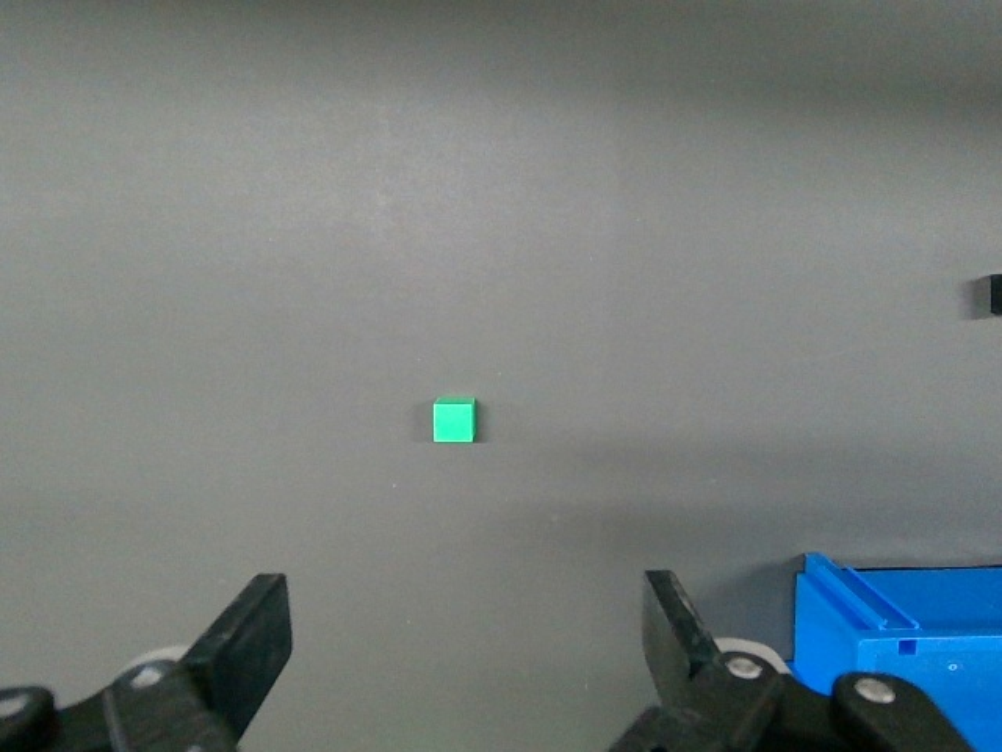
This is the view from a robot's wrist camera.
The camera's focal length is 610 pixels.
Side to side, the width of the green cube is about 4 centimetres.
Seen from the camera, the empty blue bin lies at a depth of 49 centimetres.
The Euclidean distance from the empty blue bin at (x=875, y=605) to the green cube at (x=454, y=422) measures 38 centimetres.
